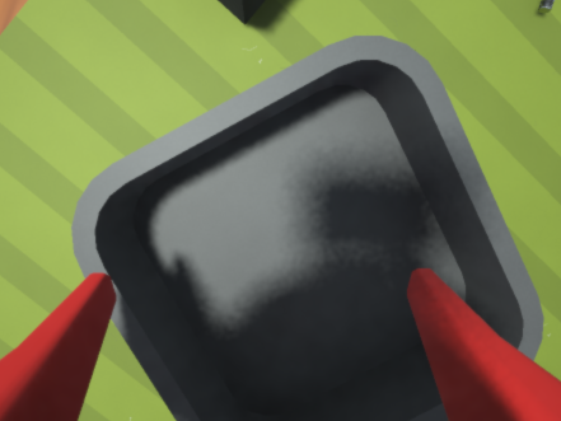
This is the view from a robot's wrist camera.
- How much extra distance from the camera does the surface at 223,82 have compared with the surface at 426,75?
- 1.2 in
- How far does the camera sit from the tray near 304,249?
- 5.5 in
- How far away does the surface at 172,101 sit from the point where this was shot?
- 5.3 in
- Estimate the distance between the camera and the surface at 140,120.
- 5.3 in
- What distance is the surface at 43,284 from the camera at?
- 5.5 in
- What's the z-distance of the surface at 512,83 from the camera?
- 5.5 in
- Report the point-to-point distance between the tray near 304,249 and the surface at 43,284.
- 3.8 in
